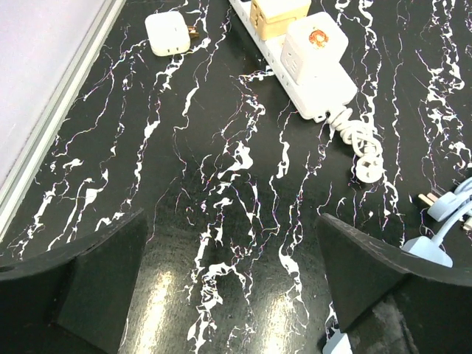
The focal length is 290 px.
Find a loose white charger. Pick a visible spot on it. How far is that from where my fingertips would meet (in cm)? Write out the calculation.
Where the fingertips would meet: pixel (233, 217), depth ~ 14.9 cm
Loose white charger: pixel (168, 32), depth ~ 40.7 cm
Ahead = object depth - fingertip depth = 40.7 - 14.9 = 25.8 cm
Right of the fingertips ~ -9.6 cm
Down from the fingertips ~ -22.9 cm
Total distance = sqrt(ahead**2 + right**2 + down**2) = sqrt(25.8**2 + (-9.6)**2 + (-22.9)**2) = 35.8 cm
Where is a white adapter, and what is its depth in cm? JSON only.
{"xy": [313, 48], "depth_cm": 32.3}
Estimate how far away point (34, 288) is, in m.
0.064
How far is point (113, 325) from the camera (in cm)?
10.7
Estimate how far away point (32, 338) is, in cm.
6.7
